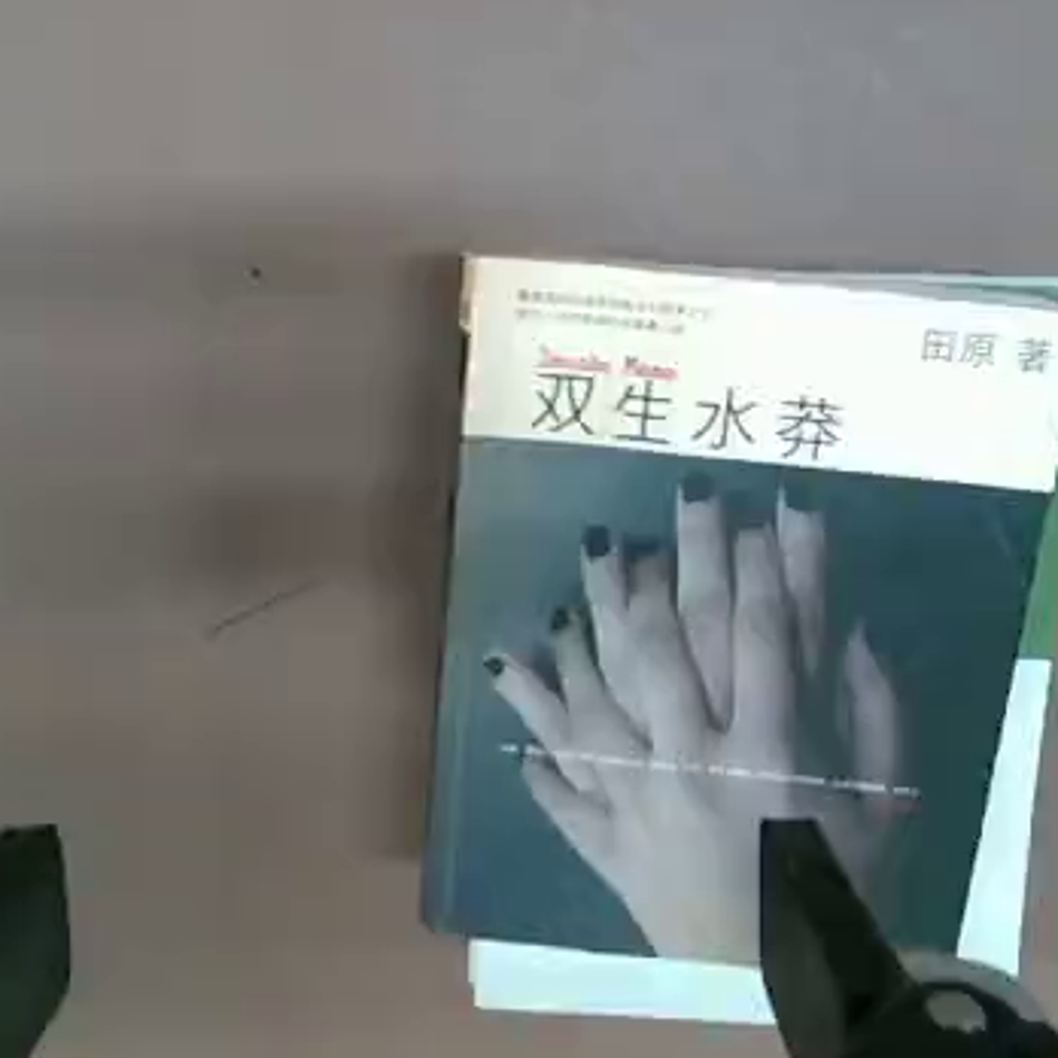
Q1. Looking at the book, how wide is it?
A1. The book: about 185 mm.

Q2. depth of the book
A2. Looks like 334 mm.

